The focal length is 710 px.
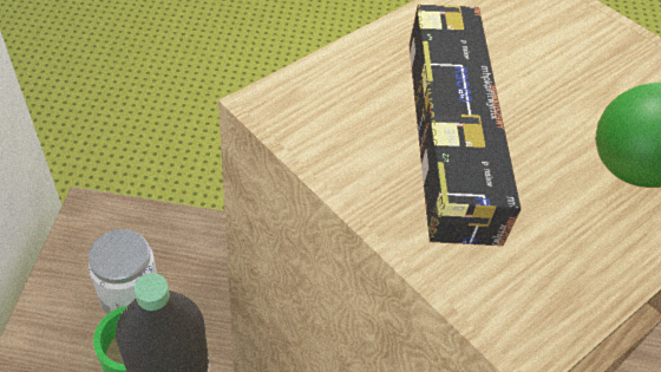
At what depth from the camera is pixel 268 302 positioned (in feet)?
2.098

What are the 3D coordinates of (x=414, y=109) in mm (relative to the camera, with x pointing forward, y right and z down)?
(523, 60, -55)

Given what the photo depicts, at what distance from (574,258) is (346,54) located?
22.7 centimetres

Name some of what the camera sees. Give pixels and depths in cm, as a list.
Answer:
- jar (118,267): 86.6 cm
- bottle (168,365): 65.4 cm
- ball (655,135): 44.4 cm
- box (460,129): 45.7 cm

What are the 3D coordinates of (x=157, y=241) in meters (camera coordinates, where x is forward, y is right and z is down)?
(1.025, -0.256, 0.082)

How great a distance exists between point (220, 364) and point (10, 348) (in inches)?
11.09

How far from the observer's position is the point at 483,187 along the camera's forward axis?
0.428 metres

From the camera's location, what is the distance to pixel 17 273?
3.309 feet

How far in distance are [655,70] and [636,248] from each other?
0.178 m

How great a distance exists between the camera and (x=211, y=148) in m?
2.369

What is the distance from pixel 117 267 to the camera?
86.5cm

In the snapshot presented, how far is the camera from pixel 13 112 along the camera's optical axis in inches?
36.64

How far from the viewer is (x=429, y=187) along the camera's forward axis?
1.499 feet

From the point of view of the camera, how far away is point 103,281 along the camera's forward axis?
86.8 cm
